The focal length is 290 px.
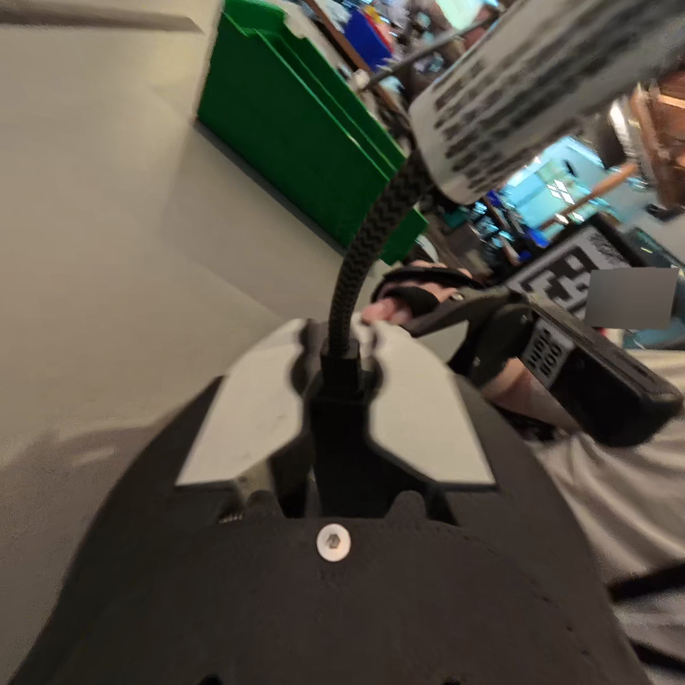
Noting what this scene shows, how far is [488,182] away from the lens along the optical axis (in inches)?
2.60

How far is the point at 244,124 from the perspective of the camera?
0.302 metres

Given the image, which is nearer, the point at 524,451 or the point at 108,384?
the point at 524,451

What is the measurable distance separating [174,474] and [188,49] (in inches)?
20.84

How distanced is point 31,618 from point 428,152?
0.624ft

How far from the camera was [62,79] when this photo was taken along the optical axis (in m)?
0.215

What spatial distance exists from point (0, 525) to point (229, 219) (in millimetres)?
244

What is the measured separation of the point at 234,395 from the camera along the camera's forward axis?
86 millimetres

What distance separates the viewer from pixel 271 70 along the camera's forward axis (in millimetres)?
264

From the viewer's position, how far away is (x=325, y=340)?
120 mm

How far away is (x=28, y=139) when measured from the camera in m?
0.177

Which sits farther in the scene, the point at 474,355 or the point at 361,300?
the point at 361,300

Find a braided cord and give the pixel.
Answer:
[374,229]

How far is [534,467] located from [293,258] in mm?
284

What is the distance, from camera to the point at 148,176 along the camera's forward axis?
22.6 cm

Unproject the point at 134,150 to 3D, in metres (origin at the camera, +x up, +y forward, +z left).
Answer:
(0.153, 0.229, 0.166)

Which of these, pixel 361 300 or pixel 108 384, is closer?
pixel 108 384

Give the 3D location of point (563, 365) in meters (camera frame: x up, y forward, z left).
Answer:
(-0.015, 0.179, -0.138)
